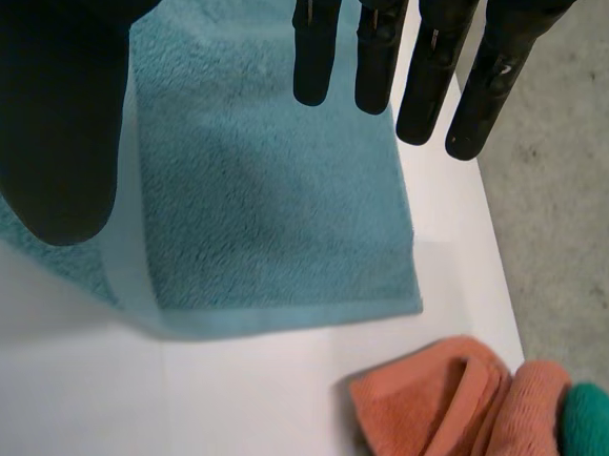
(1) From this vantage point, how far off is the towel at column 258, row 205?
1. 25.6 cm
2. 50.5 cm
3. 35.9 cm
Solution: 1
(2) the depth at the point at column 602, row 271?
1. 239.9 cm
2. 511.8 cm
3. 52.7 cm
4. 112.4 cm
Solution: 3
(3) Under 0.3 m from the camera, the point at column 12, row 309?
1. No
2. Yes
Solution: 2
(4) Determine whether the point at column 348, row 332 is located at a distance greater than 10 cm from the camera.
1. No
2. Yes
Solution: 2
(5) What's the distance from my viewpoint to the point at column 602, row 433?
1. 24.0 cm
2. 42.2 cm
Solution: 1
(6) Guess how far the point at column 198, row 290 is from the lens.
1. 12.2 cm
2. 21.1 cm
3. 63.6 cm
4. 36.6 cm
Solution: 2
